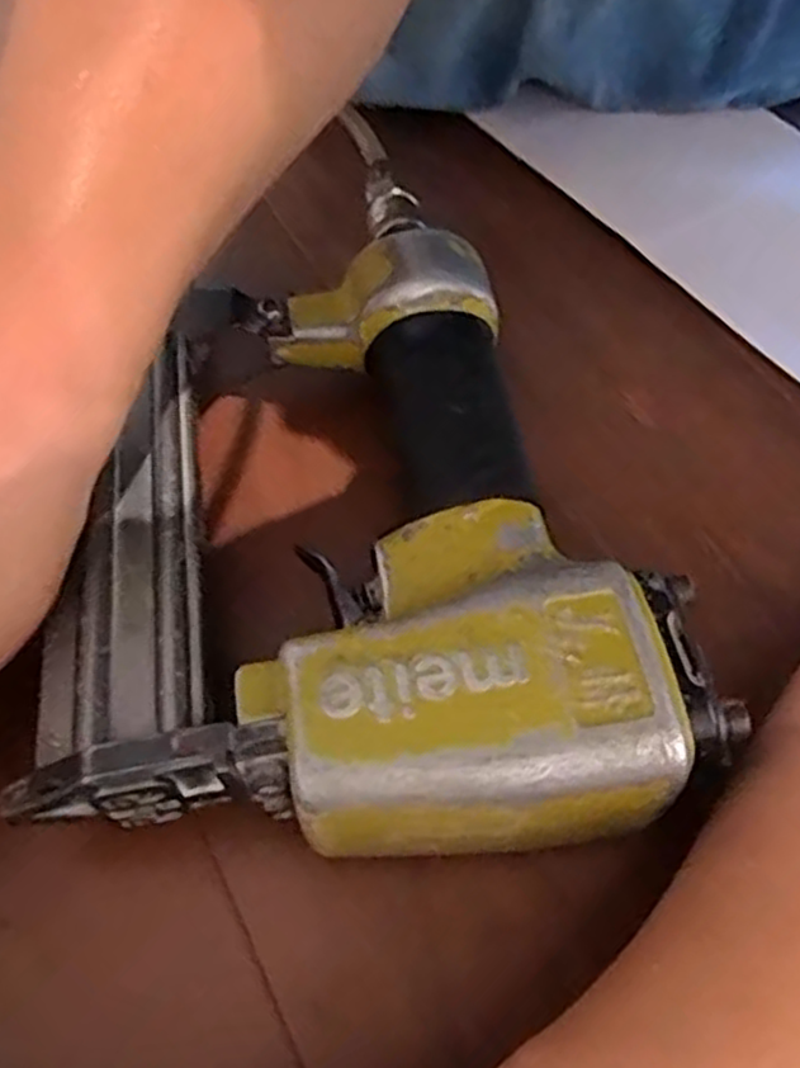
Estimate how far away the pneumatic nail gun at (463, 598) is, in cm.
25.8
